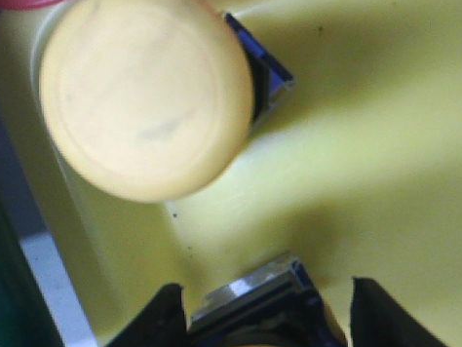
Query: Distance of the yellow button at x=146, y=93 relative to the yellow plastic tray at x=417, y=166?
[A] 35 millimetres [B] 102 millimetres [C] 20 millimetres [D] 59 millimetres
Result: B
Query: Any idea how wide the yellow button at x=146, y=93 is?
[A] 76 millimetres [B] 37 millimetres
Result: B
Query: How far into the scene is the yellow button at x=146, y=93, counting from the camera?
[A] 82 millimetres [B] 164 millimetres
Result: A
